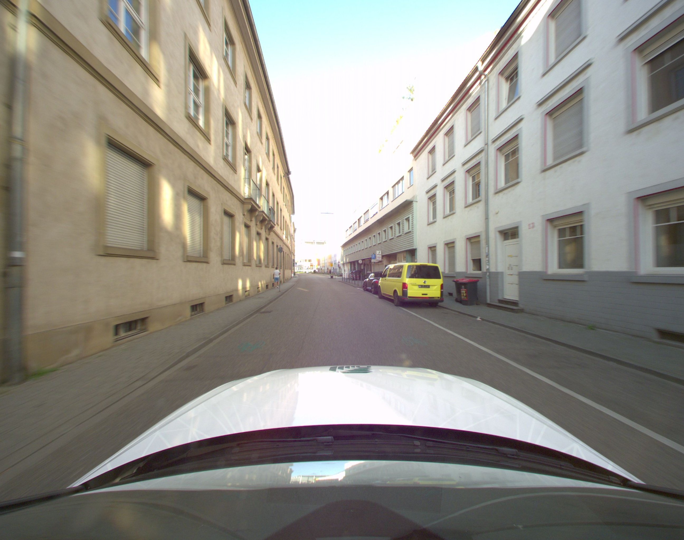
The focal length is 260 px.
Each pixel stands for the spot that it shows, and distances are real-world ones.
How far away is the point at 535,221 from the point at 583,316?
10.0ft

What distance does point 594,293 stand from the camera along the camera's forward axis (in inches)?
246

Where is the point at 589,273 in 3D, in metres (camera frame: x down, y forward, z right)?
(0.12, 6.35, 6.02)

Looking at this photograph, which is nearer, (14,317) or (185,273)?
(14,317)

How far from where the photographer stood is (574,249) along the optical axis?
25.4ft

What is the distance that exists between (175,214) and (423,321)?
7702 mm

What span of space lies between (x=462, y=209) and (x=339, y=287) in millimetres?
13705

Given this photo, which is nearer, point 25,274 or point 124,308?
point 25,274

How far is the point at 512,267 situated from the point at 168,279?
11.0 m

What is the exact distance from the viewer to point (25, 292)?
11.3 feet

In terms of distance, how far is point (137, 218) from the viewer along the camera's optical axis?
583 centimetres

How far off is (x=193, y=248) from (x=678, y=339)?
1220cm

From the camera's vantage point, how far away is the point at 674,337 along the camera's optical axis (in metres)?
5.10

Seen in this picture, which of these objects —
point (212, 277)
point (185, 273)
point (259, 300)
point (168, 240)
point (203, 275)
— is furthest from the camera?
point (259, 300)

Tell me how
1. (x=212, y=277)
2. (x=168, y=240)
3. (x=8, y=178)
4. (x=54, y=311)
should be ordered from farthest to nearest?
(x=212, y=277), (x=168, y=240), (x=54, y=311), (x=8, y=178)

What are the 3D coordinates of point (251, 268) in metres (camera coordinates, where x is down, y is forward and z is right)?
(-0.02, 14.72, -5.48)

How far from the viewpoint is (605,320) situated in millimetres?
5984

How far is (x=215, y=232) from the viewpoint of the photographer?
9572 mm

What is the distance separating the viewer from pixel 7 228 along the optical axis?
3.35 m

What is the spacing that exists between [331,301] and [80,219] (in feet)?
30.2

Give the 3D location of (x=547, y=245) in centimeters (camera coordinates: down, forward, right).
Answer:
(-69, 764, 601)

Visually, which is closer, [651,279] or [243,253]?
[651,279]

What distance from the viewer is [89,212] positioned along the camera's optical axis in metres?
4.38
